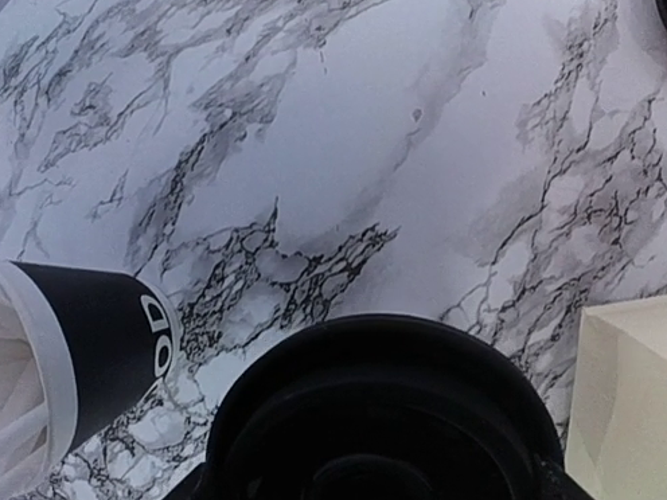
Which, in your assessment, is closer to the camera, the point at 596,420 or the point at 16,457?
the point at 16,457

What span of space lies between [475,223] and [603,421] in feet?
0.386

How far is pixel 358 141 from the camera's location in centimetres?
20.7

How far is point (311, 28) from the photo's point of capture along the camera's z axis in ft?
0.697

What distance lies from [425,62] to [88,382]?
19.7cm

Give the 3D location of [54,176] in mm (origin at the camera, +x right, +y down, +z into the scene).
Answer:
(-171, -44, 241)

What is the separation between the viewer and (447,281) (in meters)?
0.199

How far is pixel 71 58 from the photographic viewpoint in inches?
9.50

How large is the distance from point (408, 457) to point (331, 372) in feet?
0.075

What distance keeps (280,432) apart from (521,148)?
0.168 metres

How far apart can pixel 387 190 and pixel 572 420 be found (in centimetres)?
14.3

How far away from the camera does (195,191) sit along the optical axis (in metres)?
0.222

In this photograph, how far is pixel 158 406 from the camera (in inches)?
8.89

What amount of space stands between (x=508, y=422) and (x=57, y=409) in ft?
0.424

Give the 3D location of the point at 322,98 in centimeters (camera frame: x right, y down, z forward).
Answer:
(-0.6, -7.3, 21.1)

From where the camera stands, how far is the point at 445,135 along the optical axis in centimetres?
20.0

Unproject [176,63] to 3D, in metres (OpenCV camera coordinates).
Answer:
(-0.087, -0.101, 0.226)

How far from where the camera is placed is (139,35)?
232mm

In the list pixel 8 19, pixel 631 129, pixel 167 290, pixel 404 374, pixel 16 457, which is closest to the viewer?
pixel 404 374

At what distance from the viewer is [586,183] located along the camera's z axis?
188 millimetres

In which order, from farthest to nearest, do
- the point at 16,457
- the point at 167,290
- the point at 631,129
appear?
the point at 167,290 > the point at 631,129 > the point at 16,457

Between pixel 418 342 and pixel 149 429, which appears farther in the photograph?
pixel 149 429

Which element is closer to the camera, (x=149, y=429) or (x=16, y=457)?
(x=16, y=457)
